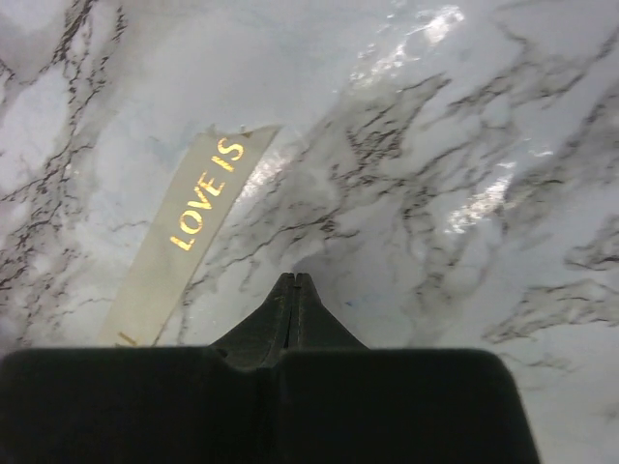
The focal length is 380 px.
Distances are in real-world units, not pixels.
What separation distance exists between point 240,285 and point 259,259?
1.5 cm

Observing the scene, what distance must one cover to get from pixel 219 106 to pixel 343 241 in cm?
7.0

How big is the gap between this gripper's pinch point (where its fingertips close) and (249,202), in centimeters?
3.7

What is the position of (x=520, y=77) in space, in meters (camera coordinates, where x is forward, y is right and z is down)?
(0.126, 0.070, -0.053)

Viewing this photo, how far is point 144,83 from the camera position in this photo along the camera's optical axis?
0.474 feet

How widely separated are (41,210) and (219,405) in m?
0.166

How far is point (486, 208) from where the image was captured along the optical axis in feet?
0.452

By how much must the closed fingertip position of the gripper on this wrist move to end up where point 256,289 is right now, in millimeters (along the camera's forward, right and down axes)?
(9, -17, 3)

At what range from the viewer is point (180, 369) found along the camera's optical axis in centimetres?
3.3

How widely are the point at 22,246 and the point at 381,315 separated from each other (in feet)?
0.531

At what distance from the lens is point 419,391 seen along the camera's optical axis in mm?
32

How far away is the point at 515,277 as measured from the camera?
14.2cm

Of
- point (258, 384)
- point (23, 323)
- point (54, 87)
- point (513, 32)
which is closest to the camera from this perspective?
point (258, 384)

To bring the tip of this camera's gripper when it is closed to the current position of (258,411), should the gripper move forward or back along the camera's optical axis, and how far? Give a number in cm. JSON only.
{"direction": "back", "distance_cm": 9.7}

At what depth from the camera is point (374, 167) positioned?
140 mm

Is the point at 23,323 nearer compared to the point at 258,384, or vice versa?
the point at 258,384

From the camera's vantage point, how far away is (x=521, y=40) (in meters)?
0.124

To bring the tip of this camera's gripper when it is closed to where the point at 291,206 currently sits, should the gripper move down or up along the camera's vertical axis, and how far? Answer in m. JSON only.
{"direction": "up", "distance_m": 0.030}

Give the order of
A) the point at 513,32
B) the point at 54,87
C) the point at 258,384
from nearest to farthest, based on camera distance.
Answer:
the point at 258,384, the point at 513,32, the point at 54,87

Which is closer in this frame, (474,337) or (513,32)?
(513,32)

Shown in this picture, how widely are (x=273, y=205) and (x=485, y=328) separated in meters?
0.096

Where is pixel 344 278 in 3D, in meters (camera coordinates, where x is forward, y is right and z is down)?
(0.151, 0.013, 0.018)

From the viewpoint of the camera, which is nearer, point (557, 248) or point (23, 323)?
point (557, 248)

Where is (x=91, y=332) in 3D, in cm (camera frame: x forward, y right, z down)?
(17.5, -10.3, 4.6)

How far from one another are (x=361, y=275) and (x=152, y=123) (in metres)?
0.102

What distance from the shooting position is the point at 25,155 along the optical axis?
0.159 metres

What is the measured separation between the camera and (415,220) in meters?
0.142
